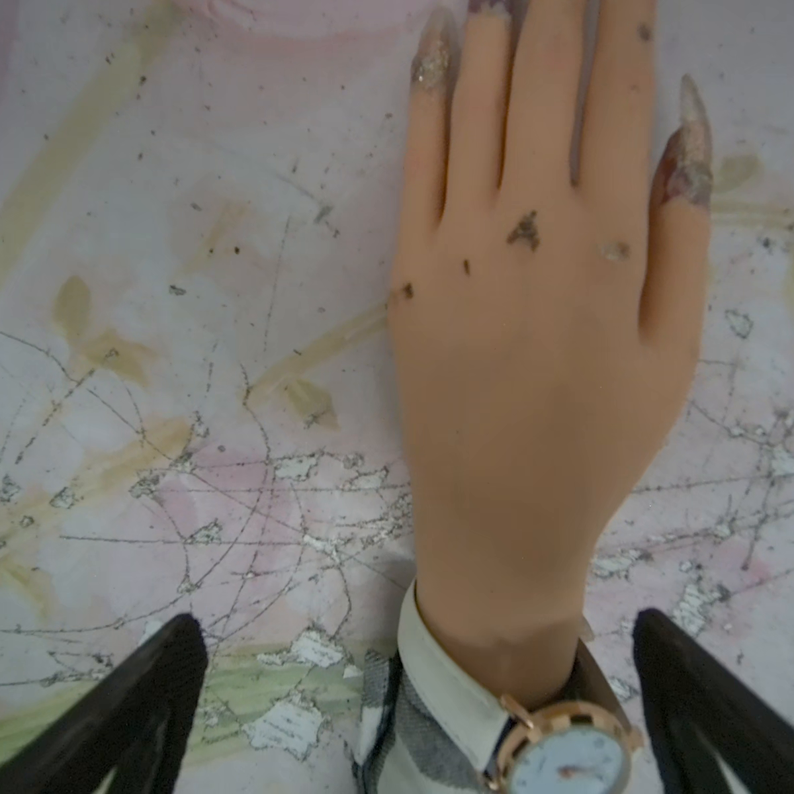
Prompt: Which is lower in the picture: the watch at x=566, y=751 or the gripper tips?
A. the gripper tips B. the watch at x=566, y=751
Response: B. the watch at x=566, y=751

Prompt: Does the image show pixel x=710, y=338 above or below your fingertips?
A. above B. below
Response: A. above

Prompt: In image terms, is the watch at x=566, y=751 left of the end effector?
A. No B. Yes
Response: A. No

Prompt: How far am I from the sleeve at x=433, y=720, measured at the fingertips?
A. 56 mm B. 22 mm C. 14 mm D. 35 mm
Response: D. 35 mm

